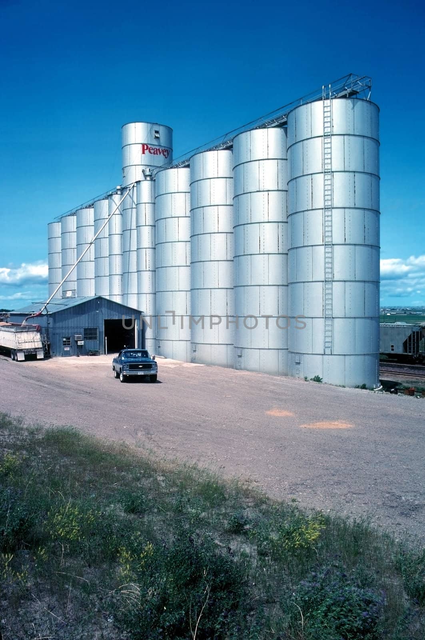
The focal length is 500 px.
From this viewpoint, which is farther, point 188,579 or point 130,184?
point 130,184

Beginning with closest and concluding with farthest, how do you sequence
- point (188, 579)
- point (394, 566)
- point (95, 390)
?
point (188, 579), point (394, 566), point (95, 390)

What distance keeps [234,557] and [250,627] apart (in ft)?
5.92

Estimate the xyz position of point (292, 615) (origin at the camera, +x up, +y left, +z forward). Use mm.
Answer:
(-3327, -897, 5605)

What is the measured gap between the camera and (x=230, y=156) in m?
40.6

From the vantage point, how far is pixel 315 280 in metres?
31.6

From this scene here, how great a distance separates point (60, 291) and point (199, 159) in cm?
4196

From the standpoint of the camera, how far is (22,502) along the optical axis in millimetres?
8148

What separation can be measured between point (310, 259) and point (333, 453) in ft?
63.0

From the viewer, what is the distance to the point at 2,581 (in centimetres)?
614

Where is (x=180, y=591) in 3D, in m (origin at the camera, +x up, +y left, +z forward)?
(-3.18, 0.38, 5.84)

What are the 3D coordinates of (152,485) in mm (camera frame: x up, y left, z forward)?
(-3527, 1285, 10586)

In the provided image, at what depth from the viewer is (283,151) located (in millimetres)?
36000

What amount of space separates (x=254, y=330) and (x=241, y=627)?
102 ft

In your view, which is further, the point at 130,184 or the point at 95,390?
the point at 130,184

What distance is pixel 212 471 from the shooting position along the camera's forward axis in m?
12.3

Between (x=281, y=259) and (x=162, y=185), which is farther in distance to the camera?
(x=162, y=185)

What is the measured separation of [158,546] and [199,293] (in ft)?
115

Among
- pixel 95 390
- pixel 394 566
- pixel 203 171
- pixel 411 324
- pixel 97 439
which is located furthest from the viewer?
pixel 411 324

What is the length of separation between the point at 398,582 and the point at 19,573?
5.01 metres

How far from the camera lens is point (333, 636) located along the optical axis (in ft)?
16.8

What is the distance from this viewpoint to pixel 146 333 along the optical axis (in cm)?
5066

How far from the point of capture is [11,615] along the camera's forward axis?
565cm
